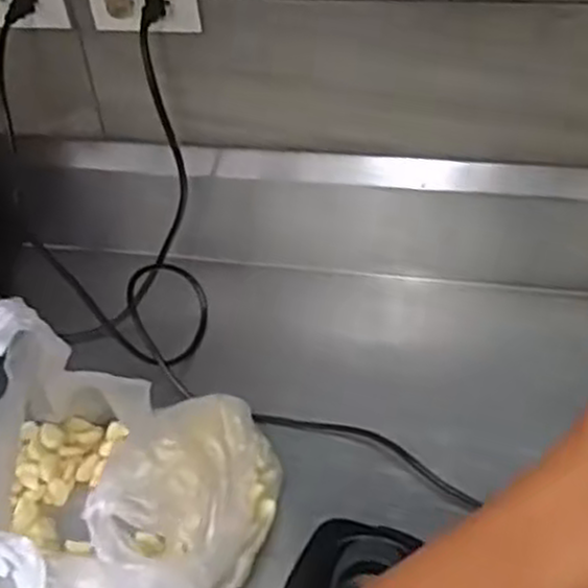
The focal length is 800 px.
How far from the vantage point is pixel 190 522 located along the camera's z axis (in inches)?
23.96

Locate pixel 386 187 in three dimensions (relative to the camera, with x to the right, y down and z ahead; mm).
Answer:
(111, -130, 948)

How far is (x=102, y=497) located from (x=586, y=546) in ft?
1.471

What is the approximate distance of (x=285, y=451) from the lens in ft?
2.551

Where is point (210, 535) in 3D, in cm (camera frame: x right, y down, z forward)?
(-6.2, 17.2, 61.8)

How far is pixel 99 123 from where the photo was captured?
0.945 metres

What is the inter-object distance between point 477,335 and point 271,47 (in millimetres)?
440

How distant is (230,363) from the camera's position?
93.9 centimetres

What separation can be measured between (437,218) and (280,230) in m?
0.192

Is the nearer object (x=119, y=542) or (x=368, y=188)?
(x=119, y=542)

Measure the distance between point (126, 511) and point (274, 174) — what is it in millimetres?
443

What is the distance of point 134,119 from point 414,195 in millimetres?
354

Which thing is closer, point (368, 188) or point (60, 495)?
point (60, 495)

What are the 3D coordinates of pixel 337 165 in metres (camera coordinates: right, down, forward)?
(0.052, -0.155, 0.936)

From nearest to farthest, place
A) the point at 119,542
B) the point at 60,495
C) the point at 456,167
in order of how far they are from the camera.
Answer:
the point at 119,542
the point at 60,495
the point at 456,167

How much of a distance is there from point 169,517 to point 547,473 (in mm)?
397

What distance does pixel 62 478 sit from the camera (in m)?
0.810

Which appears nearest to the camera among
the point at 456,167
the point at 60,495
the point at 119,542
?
the point at 119,542

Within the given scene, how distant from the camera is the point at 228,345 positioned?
94.7cm

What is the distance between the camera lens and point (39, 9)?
0.820m

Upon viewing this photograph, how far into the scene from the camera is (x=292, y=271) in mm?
976

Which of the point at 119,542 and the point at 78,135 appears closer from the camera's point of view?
the point at 119,542

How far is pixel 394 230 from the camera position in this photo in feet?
3.196
